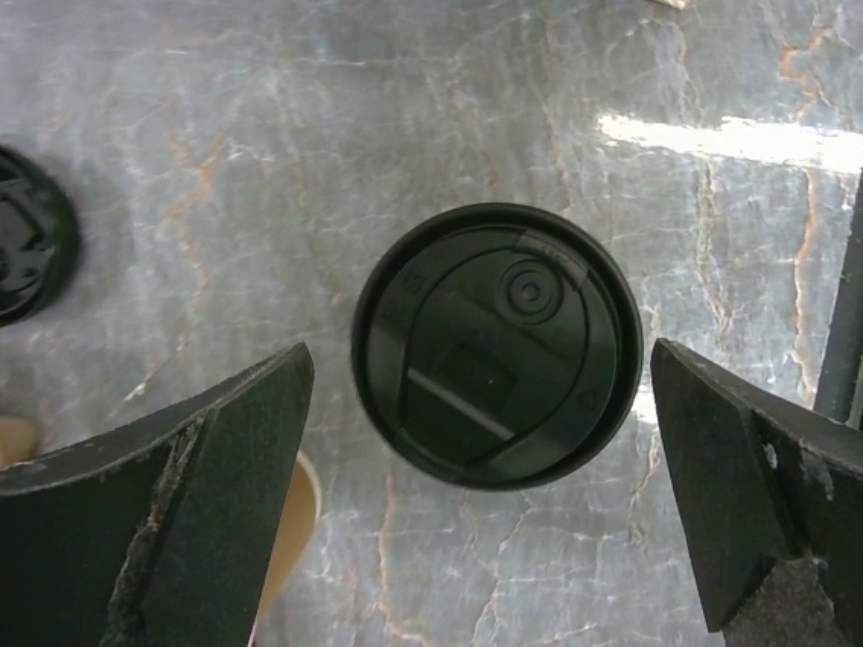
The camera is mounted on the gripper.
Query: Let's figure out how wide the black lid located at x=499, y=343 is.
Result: around 8.5 cm
